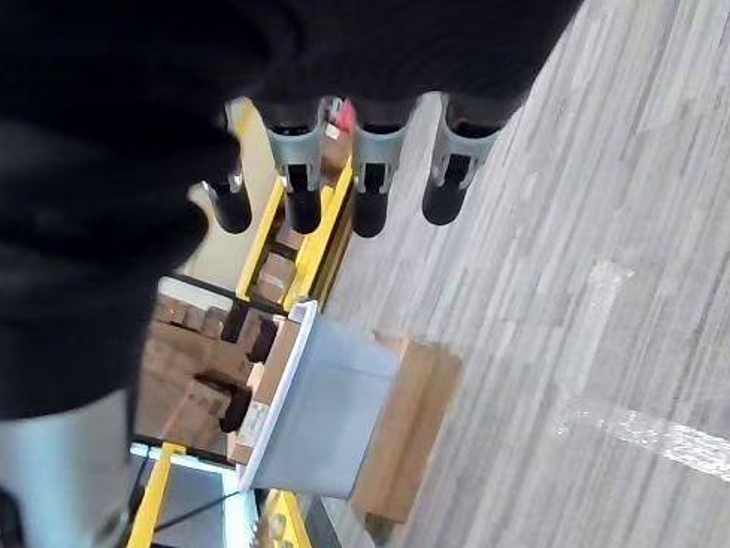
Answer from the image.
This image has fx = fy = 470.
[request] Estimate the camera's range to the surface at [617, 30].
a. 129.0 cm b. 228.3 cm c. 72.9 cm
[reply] a
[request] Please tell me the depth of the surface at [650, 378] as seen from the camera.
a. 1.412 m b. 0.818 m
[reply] b
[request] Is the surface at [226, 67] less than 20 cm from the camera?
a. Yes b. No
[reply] a
